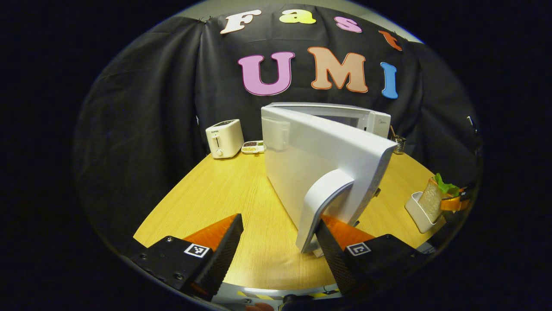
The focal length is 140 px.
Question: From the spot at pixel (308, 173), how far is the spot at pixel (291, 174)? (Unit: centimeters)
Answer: The distance is about 5.7 cm.

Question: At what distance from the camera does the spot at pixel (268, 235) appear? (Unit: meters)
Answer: Somewhere near 0.236 m.

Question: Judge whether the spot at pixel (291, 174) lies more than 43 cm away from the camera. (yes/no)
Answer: no

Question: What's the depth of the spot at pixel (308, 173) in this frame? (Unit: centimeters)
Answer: It's roughly 16.2 cm from the lens.

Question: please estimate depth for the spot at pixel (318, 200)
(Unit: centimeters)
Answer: It's 9.6 cm away.

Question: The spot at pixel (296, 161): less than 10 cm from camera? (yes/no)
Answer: no

